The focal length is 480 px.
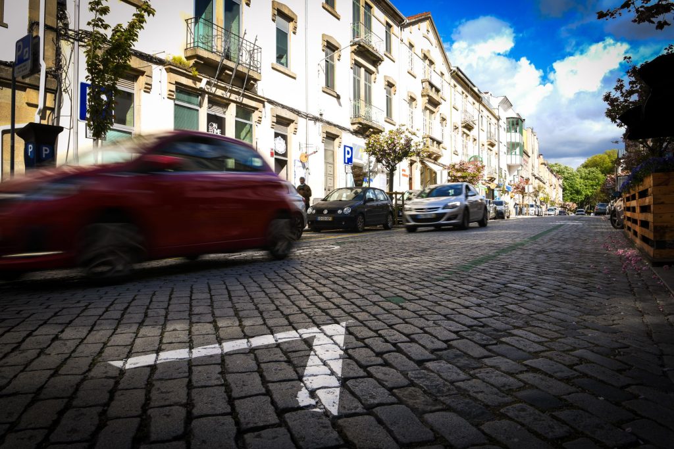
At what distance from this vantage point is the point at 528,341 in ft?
10.7

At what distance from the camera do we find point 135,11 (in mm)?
12812

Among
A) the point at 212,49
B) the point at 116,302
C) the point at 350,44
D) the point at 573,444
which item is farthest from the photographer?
the point at 350,44

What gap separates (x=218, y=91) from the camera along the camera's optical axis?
15.8 m

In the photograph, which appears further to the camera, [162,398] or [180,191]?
[180,191]

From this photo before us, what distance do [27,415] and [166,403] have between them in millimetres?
568

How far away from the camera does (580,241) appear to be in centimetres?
1162

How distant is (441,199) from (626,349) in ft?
41.4

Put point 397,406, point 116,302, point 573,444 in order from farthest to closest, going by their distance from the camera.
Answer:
point 116,302
point 397,406
point 573,444

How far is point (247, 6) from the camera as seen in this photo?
55.8ft

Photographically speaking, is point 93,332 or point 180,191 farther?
point 180,191

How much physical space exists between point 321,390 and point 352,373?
0.95ft

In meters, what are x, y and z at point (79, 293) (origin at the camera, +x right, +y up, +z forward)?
(-2.55, -0.69, 4.74)

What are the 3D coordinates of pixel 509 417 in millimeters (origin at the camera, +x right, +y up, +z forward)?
(766, -855, 2115)

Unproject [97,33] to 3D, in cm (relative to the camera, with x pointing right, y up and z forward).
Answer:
(-518, 412, 1030)

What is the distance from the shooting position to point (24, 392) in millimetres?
2314

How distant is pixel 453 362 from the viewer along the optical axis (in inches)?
111

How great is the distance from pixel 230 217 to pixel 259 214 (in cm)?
59

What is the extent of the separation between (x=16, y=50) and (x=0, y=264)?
606cm

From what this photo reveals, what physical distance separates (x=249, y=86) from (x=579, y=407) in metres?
16.5

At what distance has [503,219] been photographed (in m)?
36.8

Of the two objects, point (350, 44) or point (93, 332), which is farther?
point (350, 44)

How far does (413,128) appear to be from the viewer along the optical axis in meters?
31.8
